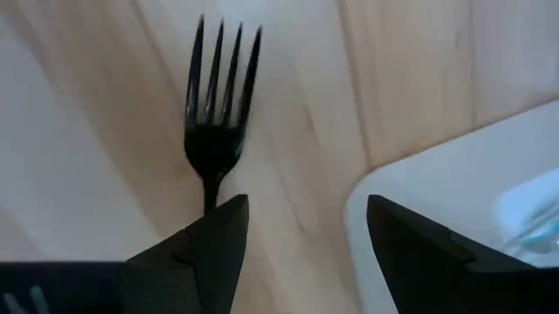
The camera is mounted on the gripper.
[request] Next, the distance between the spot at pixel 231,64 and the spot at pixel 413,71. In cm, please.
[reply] 9.2 cm
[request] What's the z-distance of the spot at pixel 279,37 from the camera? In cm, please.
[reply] 12.1 cm
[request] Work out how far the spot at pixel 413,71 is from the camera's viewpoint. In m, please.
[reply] 0.144 m
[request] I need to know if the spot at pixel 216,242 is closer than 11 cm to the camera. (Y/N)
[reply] Y
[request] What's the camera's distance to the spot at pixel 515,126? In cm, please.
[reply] 16.9 cm
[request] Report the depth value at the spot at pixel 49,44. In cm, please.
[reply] 10.0 cm
